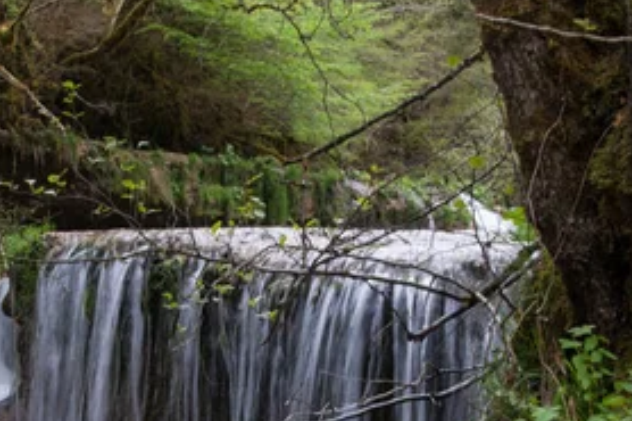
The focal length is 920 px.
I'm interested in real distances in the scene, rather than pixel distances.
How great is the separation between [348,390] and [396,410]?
1.46 feet

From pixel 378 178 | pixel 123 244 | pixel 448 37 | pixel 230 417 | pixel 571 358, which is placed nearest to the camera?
pixel 571 358

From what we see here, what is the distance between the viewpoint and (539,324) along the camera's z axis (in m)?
3.69

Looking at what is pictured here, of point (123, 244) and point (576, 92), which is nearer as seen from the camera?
point (576, 92)

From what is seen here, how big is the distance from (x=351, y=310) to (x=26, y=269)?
14.9 feet

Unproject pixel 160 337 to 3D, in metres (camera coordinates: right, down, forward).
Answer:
(-1.31, 1.07, 7.57)

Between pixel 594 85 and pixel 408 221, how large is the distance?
102 centimetres

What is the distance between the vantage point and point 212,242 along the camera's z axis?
7509 mm

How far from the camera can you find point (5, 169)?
14.3 meters

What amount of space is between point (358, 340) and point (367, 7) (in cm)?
728

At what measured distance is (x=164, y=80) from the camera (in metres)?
16.5

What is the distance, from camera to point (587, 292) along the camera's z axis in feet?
11.1

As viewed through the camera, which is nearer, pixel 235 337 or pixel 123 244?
pixel 235 337

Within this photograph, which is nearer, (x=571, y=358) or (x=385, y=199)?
(x=571, y=358)

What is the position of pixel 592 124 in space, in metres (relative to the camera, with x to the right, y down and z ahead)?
(0.98, -0.30, 3.37)

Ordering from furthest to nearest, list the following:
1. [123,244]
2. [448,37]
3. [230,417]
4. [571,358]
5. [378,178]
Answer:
[448,37] > [123,244] > [230,417] > [378,178] > [571,358]

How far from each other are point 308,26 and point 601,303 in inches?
454

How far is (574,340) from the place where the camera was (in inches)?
130

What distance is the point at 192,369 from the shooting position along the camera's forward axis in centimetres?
713

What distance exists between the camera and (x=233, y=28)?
15.7 metres

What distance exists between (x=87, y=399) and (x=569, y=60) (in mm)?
5749

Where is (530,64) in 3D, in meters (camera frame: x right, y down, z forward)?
(0.77, -0.52, 3.42)

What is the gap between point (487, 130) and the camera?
19.9 feet
